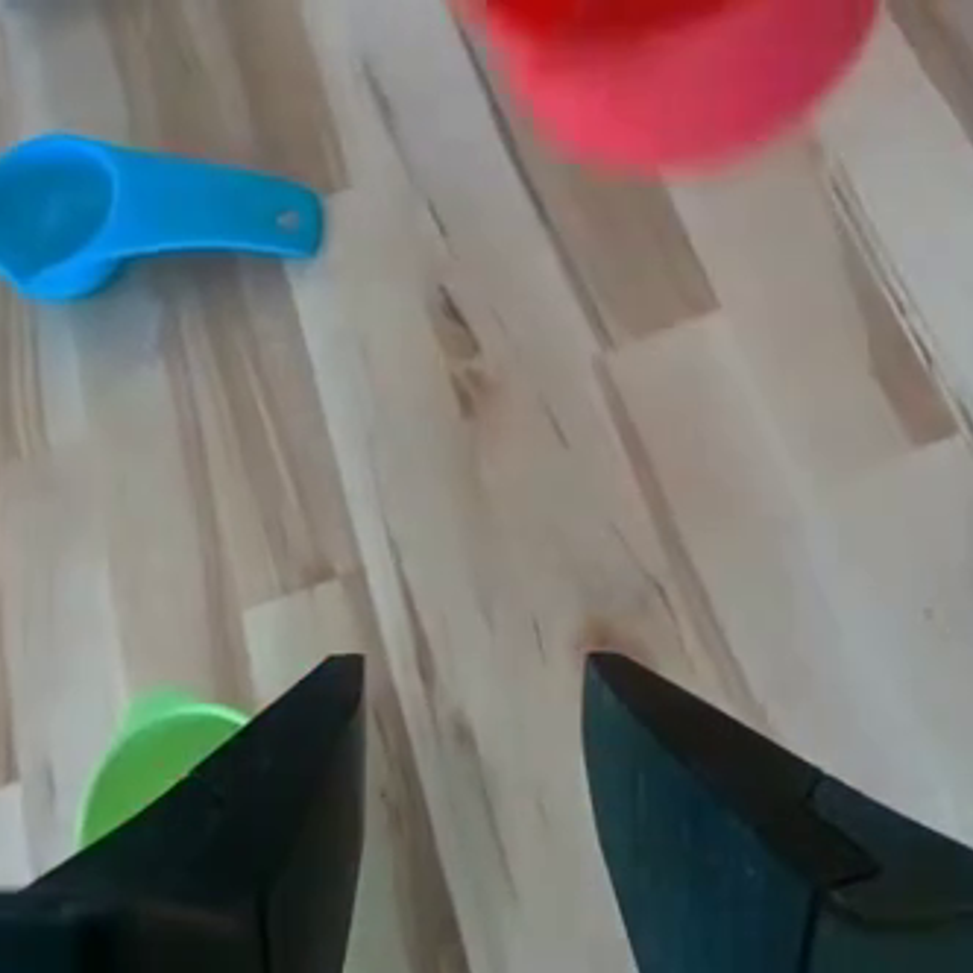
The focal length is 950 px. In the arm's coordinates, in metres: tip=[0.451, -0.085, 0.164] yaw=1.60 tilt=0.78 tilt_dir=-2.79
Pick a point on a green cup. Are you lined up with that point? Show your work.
Green cup: at (174, 731)
Going straight down, the gripper lands at: (623, 822)
Offset right in the image ≈ -0.123 m
Offset up in the image ≈ 0.027 m
Image right, in the arm's axes = (cos(yaw), sin(yaw)) = (cos(1.60), sin(1.60)) = (-0.029, 1.000)
Image up, in the arm's axes = (-sin(yaw), cos(yaw)) = (-1.000, -0.029)
Move = offset right * image right + offset up * image up = -0.123 * (-0.029, 1.000) + 0.027 * (-1.000, -0.029) = (-0.023, -0.124) m
Target = tip + move = (0.451, -0.085) + (-0.023, -0.124) = (0.428, -0.209) m
Distance to move = sqrt((-0.023)^2 + (-0.124)^2) = 0.126 m
Lined up (within 0.02 m)? 0.126 >= 0.02, so no
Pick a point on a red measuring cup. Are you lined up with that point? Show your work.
Red measuring cup: at (663, 83)
Going straight down, the gripper lands at: (623, 822)
Offset right in the image ≈ 0.030 m
Offset up in the image ≈ 0.108 m
Image right, in the arm's axes = (cos(yaw), sin(yaw)) = (cos(1.60), sin(1.60)) = (-0.029, 1.000)
Image up, in the arm's axes = (-sin(yaw), cos(yaw)) = (-1.000, -0.029)
Move = offset right * image right + offset up * image up = 0.030 * (-0.029, 1.000) + 0.108 * (-1.000, -0.029) = (-0.109, 0.027) m
Target = tip + move = (0.451, -0.085) + (-0.109, 0.027) = (0.342, -0.058) m
Distance to move = sqrt((-0.109)^2 + 0.027^2) = 0.112 m
Lined up (within 0.02 m)? 0.112 >= 0.02, so no
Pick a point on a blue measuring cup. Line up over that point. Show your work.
Blue measuring cup: at (77, 203)
Going straight down, the gripper lands at: (623, 822)
Offset right in the image ≈ -0.180 m
Offset up in the image ≈ 0.228 m
Image right, in the arm's axes = (cos(yaw), sin(yaw)) = (cos(1.60), sin(1.60)) = (-0.029, 1.000)
Image up, in the arm's axes = (-sin(yaw), cos(yaw)) = (-1.000, -0.029)
Move = offset right * image right + offset up * image up = -0.180 * (-0.029, 1.000) + 0.228 * (-1.000, -0.029) = (-0.223, -0.187) m
Target = tip + move = (0.451, -0.085) + (-0.223, -0.187) = (0.228, -0.272) m
Distance to move = sqrt((-0.223)^2 + (-0.187)^2) = 0.291 m
Lined up already (within 0.02 m)? 0.291 >= 0.02, so no
